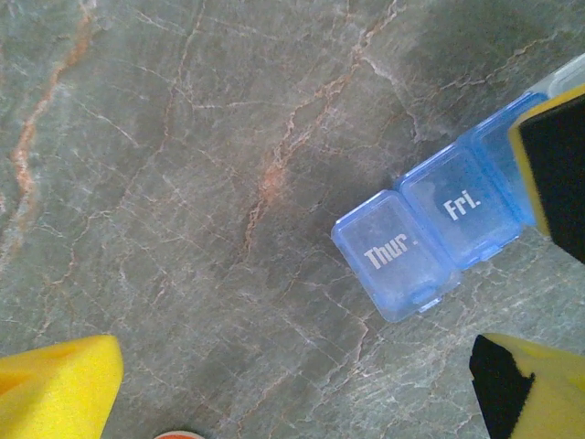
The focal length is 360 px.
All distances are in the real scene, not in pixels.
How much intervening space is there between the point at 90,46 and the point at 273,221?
0.107m

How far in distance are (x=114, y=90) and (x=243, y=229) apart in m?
0.081

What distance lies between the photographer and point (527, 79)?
0.137m

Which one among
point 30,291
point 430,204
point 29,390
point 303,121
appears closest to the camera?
point 29,390

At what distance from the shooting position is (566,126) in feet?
0.242

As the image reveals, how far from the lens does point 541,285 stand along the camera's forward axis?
0.481 ft

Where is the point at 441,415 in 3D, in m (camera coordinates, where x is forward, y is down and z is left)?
(0.158, 0.087, -0.068)

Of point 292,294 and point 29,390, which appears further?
point 292,294

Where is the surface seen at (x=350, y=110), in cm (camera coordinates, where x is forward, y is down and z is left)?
(14.4, -4.4, -2.5)

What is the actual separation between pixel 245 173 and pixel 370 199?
0.174 feet

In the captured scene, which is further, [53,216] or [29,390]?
[53,216]

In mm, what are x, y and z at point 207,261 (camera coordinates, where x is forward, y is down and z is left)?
(159, 18, 35)

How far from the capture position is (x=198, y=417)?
0.559 ft

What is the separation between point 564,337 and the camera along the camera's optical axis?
149mm

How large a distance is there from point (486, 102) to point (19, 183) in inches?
8.01

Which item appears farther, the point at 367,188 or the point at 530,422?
the point at 367,188

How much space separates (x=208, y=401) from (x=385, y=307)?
0.096m

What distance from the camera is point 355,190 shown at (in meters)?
0.149

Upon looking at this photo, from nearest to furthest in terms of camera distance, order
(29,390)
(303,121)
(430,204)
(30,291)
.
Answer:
(29,390)
(430,204)
(303,121)
(30,291)

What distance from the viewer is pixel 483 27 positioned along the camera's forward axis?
0.136 meters

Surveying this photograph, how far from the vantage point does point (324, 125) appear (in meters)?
0.146

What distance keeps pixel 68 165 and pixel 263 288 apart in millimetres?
103

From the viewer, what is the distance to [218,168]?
153 mm
